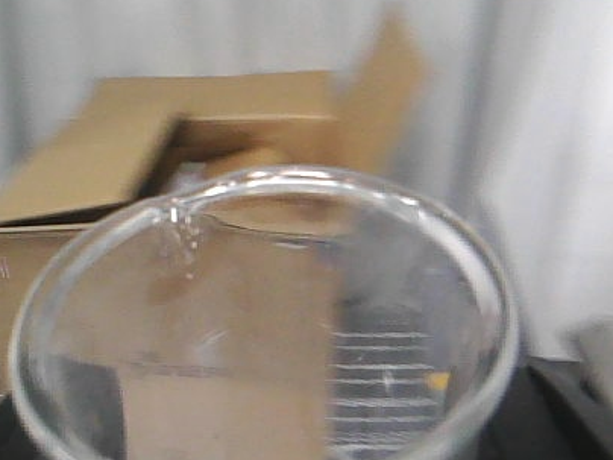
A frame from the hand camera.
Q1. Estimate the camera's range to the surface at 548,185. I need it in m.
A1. That's 1.44 m.

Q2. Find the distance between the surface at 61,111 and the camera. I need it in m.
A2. That's 1.50 m.

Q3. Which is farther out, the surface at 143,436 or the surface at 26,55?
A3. The surface at 26,55 is the farther one.

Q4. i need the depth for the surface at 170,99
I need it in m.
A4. Close to 1.38 m.

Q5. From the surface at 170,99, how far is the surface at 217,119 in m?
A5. Approximately 0.11 m.

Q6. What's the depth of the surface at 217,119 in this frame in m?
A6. Roughly 1.34 m.

